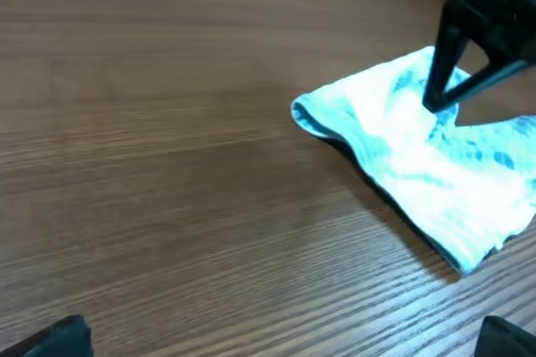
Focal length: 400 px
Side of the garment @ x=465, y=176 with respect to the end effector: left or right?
Right.

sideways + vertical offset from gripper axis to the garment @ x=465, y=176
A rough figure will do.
Right: 15 centimetres and down: 6 centimetres.

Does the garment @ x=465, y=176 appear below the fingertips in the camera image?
No.

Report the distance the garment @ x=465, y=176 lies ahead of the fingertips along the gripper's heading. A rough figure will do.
24 centimetres.

